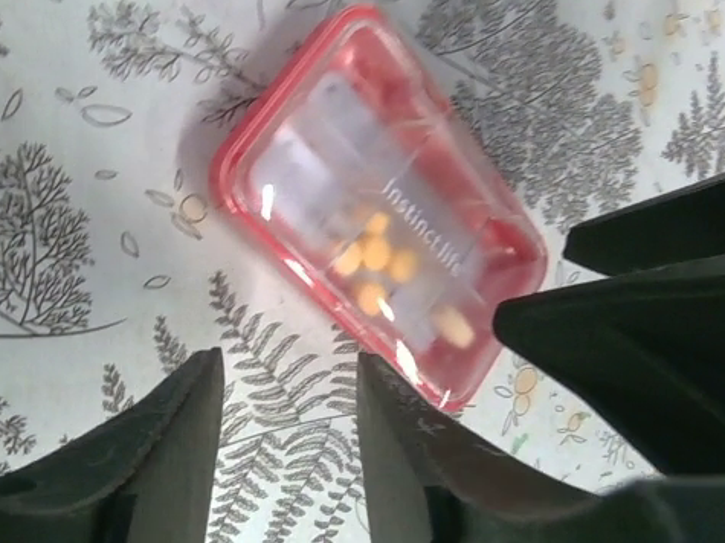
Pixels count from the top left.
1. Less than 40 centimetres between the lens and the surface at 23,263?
Yes
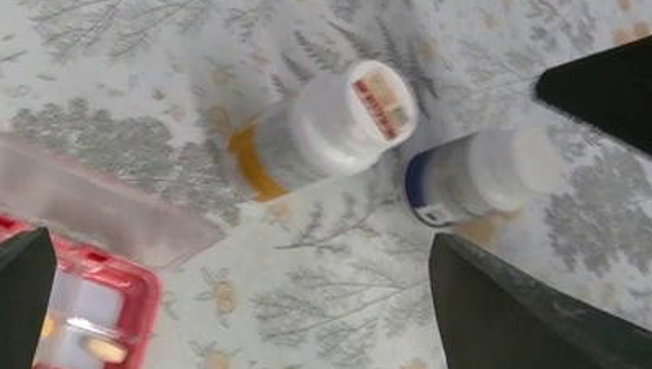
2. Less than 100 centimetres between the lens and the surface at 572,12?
Yes
